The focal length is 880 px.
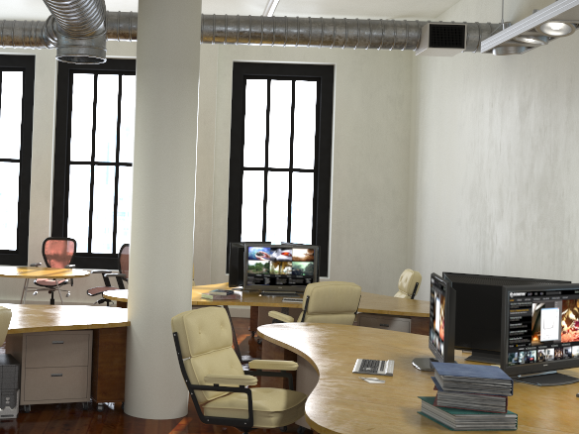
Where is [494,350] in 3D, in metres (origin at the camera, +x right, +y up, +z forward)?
(1.30, -0.85, 5.95)

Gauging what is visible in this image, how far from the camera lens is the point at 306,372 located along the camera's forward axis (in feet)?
21.8

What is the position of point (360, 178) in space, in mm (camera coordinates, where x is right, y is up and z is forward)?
(1066, 591, 13790)

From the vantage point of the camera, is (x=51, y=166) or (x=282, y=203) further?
(x=282, y=203)

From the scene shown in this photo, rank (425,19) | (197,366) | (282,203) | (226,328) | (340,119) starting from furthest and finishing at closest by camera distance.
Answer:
(282,203), (340,119), (425,19), (226,328), (197,366)

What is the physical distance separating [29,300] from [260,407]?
344 inches

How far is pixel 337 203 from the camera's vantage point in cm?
1375

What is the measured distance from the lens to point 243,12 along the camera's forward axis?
12361 mm

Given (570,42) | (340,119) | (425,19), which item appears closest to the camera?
(570,42)

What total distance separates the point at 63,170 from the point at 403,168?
5255 millimetres

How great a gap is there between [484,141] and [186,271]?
16.2 feet

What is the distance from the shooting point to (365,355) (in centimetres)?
593

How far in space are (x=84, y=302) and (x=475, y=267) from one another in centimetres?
585

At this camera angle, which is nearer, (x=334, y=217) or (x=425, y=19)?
(x=425, y=19)

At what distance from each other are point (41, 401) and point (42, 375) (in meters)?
0.21

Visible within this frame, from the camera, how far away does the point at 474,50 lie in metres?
9.84

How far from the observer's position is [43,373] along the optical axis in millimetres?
6787

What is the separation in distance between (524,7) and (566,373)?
16.5ft

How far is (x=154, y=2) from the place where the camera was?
683cm

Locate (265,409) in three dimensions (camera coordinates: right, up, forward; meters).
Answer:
(-0.15, -1.13, 5.21)

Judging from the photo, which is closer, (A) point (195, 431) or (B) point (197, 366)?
(B) point (197, 366)

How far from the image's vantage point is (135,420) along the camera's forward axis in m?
6.76

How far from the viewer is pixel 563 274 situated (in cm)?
849
